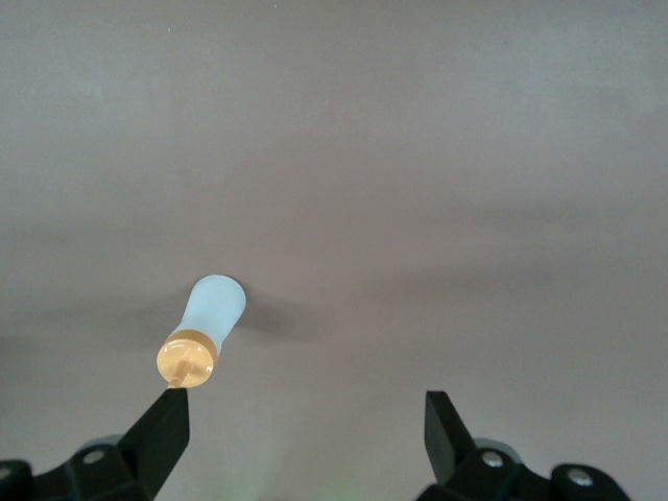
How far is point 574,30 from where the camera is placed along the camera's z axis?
1.493 feet

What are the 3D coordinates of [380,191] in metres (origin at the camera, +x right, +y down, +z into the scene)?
(0.054, -0.075, 0.498)

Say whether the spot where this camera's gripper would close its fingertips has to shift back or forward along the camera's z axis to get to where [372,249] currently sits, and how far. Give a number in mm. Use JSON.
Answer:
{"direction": "forward", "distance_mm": 356}

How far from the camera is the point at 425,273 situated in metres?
0.53

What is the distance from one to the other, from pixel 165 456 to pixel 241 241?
0.39 metres

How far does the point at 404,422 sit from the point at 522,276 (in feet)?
0.89

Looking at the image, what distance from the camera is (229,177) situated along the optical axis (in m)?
0.49

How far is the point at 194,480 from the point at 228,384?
7.20 inches

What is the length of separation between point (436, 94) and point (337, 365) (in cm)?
37.5

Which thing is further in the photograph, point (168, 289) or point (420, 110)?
point (168, 289)

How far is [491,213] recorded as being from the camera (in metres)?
0.51

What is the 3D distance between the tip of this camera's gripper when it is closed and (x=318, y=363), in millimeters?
412

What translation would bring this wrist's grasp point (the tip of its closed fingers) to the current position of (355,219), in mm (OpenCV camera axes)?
(34, -101, 343)

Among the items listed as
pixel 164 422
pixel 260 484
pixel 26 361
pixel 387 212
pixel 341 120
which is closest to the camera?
pixel 164 422

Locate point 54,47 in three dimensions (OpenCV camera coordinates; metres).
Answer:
(-0.309, -0.225, 0.439)

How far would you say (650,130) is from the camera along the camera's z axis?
1.608 ft

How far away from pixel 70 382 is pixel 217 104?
0.43 m

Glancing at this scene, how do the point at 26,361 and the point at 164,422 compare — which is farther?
the point at 26,361

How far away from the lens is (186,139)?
0.47m

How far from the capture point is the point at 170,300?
1.732 ft

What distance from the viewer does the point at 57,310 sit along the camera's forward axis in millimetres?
526

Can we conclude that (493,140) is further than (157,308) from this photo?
No

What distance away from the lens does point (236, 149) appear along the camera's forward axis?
47.7cm

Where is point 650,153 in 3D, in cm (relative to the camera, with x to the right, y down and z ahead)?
(39.1, -12.3, 49.8)

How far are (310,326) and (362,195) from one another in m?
0.19

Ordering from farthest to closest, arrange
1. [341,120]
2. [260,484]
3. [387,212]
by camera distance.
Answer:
[260,484], [387,212], [341,120]

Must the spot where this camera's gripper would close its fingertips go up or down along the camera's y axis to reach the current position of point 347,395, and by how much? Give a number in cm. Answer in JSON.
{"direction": "down", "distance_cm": 14.6}
